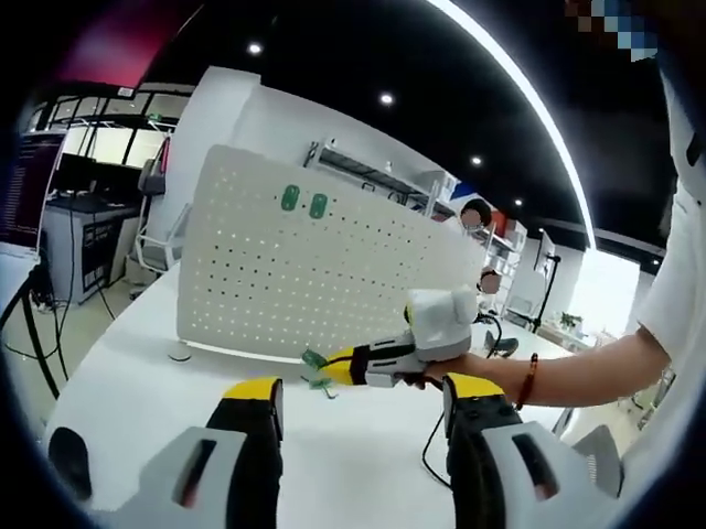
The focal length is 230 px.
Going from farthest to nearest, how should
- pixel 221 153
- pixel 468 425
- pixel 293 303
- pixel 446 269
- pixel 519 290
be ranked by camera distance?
pixel 519 290
pixel 446 269
pixel 293 303
pixel 221 153
pixel 468 425

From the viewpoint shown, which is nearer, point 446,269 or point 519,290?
point 446,269

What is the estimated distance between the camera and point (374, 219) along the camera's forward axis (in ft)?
1.455

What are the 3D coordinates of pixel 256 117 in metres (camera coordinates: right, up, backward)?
(-1.226, 1.828, -2.157)

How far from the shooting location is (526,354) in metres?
0.929

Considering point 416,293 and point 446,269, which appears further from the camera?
point 446,269

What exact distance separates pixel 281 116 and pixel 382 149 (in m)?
1.458

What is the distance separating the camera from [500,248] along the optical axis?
14.040 feet

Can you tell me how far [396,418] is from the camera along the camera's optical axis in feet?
1.191

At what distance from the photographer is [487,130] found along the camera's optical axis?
236.0 cm

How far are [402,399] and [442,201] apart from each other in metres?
2.957

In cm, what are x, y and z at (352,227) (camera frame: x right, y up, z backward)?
(-1.2, 7.9, -43.0)

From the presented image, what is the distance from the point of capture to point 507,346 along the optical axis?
836 millimetres

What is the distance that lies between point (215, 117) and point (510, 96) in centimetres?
319.1

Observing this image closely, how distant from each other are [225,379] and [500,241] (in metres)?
4.668

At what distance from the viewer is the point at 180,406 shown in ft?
0.702

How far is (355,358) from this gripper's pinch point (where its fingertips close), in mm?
161

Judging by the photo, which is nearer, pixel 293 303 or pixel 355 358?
pixel 355 358

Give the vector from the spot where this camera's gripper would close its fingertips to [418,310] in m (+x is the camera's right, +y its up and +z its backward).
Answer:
(0.063, 0.010, -0.104)

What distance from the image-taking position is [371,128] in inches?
111.66

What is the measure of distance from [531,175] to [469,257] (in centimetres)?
373.3

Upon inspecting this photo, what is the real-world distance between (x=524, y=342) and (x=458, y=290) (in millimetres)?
1418

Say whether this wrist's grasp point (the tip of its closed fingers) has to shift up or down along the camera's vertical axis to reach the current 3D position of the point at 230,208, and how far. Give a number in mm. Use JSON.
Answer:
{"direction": "up", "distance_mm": 151}

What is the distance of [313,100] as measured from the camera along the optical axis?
242.7cm

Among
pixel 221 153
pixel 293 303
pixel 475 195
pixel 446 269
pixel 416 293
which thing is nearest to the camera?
pixel 416 293

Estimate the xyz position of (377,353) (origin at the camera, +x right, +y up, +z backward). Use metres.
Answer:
(0.024, -0.103, -0.276)

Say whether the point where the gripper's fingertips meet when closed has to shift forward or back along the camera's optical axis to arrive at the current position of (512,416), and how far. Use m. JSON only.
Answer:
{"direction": "back", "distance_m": 0.064}
